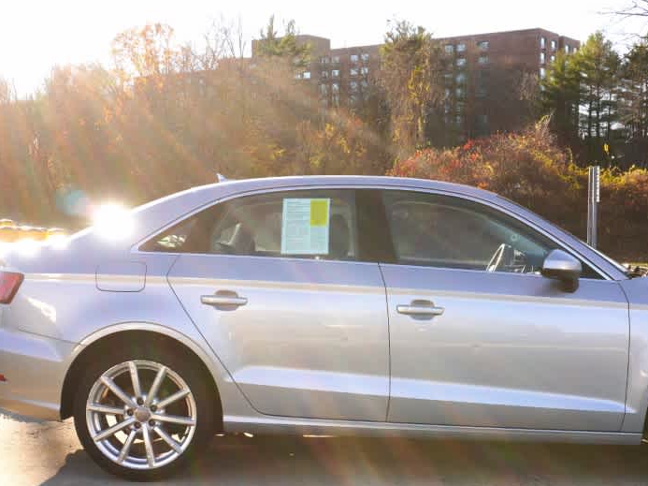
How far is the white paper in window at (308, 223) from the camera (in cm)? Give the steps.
Opposite edges: (305, 198), (305, 255)
Real span ≈ 31.7 cm
Apparent span = 255 - 198 = 57 px
Focal length ≈ 950 px
Depth = focal length * real span / apparent span = 950 * 31.7 / 57 = 528.3 cm
